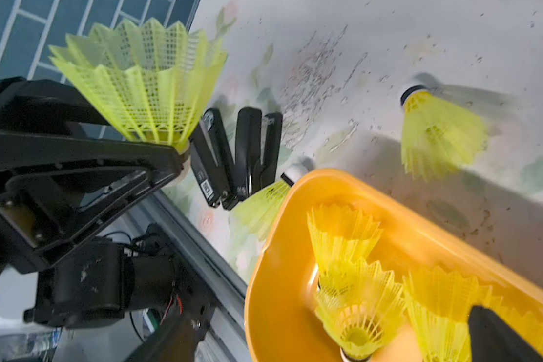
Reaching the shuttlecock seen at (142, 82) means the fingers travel 0.07 metres left, 0.05 metres up and 0.07 metres forward.
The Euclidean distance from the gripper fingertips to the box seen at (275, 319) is 0.23 metres.
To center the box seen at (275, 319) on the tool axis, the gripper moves 0.04 metres left and 0.18 metres down.
